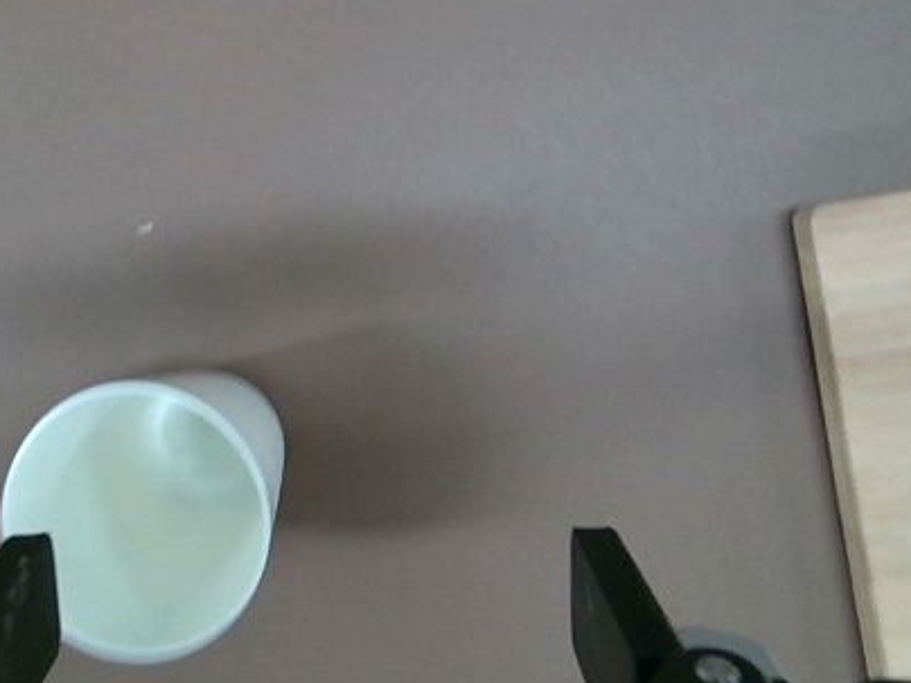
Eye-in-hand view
Checking: how far is the cup at (147,479) from my camera right now, in mm? Digits only. -> 302
For alignment with the cup at (147,479), would you move the gripper left or right? -> left
